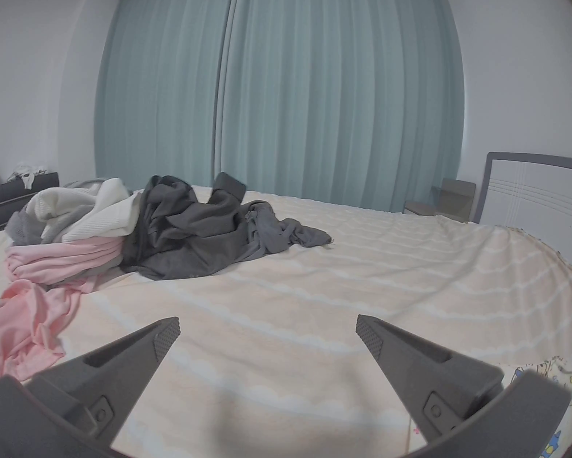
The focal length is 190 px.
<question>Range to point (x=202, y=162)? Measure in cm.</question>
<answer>125.5</answer>
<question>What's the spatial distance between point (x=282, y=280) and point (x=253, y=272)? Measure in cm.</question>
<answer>4.8</answer>
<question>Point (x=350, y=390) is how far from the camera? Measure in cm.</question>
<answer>13.1</answer>
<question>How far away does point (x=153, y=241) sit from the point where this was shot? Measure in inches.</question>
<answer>10.0</answer>
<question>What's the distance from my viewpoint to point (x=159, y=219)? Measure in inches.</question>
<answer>10.2</answer>
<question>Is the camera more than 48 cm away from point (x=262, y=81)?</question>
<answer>yep</answer>
